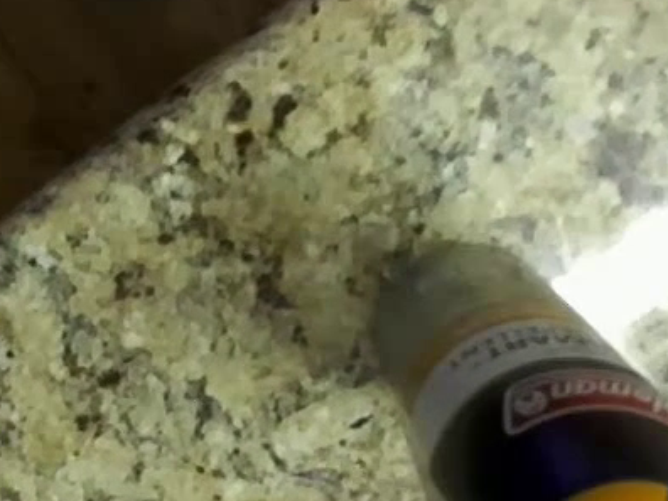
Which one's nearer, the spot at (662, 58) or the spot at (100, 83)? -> the spot at (662, 58)
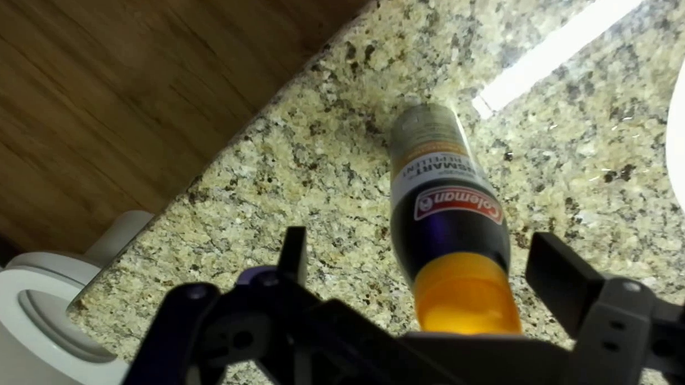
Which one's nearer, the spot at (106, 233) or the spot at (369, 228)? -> the spot at (369, 228)
